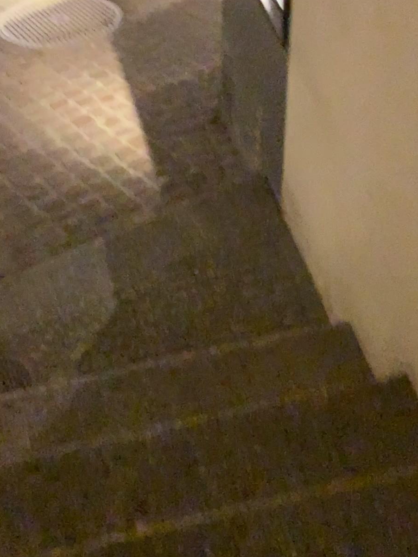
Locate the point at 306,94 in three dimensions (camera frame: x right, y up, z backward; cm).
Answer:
(28, 54, -216)

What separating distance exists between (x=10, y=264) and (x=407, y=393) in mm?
1591

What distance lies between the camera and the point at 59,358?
221 cm

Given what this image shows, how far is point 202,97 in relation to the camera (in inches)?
144

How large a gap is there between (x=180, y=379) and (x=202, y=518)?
2.34 feet

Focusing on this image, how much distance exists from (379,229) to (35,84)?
2.59 m

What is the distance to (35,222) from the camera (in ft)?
9.49

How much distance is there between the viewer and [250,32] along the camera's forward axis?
2785 millimetres

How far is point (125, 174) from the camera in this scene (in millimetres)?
3144

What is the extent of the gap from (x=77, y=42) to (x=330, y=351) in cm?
288

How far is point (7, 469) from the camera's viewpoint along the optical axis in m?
1.62

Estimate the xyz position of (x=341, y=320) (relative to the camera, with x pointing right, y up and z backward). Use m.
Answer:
(0.40, -0.13, -2.21)

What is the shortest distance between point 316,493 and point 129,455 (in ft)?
1.45

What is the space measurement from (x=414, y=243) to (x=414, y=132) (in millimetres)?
235

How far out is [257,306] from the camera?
7.72 feet

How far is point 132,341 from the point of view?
228 centimetres

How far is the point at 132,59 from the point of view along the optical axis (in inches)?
157

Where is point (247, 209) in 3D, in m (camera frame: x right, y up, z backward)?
(0.14, 0.26, -2.77)
